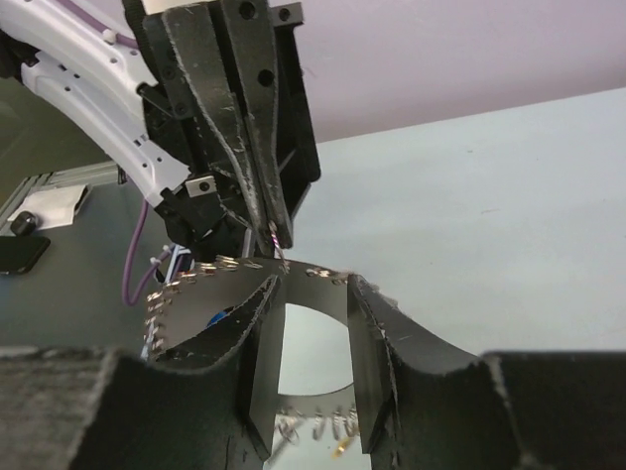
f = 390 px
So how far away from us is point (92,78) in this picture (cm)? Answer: 36.2 centimeters
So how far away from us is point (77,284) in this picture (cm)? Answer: 62.2 centimeters
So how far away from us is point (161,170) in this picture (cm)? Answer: 46.0 centimeters
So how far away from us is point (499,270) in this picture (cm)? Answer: 47.9 centimeters
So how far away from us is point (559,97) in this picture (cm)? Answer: 72.5 centimeters
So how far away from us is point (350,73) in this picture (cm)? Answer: 69.4 centimeters
